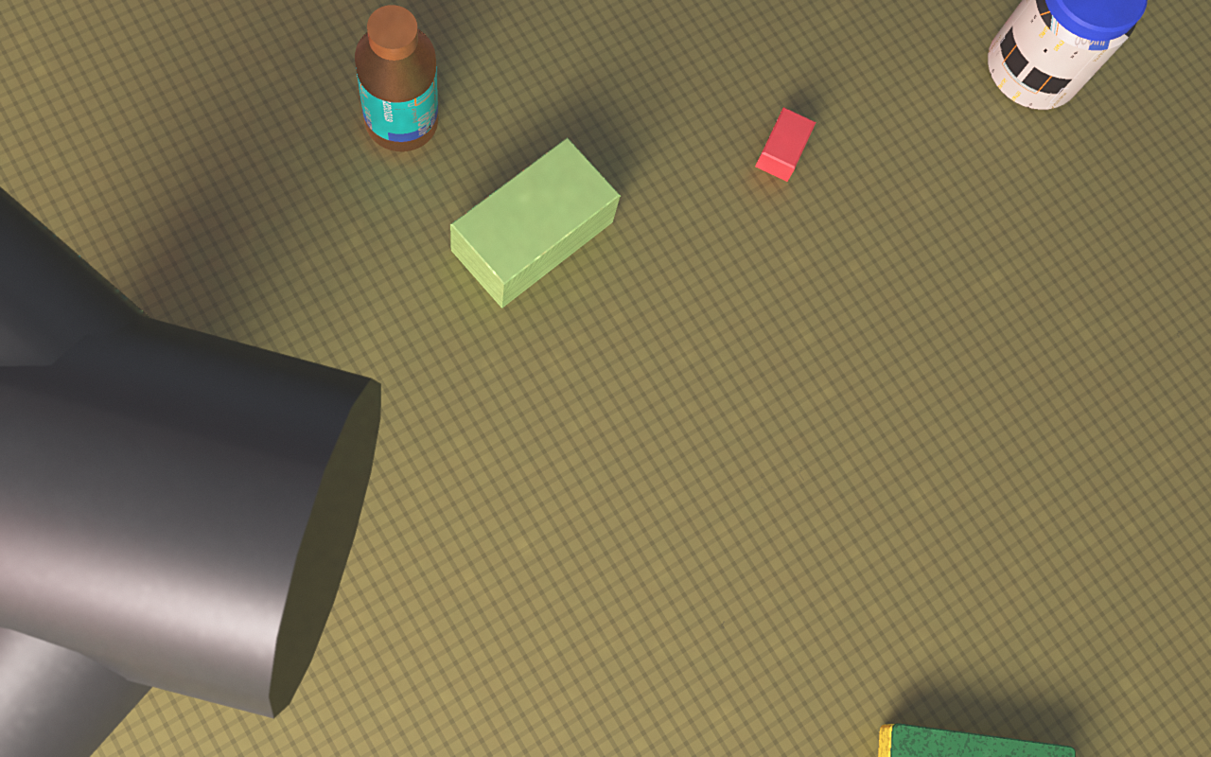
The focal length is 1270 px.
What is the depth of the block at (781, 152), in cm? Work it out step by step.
Real span ≈ 4.5 cm
Endpoints: (772, 173), (799, 115)
Span in pixels = √((799 - 772)² + (173 - 115)²) = 64 px
Distance from the camera = focal length · real span / span in pixels = 1270 · 4.5 / 64 = 89.3 cm
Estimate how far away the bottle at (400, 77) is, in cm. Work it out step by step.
Real span ≈ 4.9 cm
Endpoints: (358, 80), (436, 75)
Span in pixels = √((436 - 358)² + (80 - 75)²) = 78 px
Distance from the camera = focal length · real span / span in pixels = 1270 · 4.9 / 78 = 79.8 cm
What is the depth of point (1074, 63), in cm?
86.2
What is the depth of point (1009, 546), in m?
0.833
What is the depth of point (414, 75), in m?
0.786
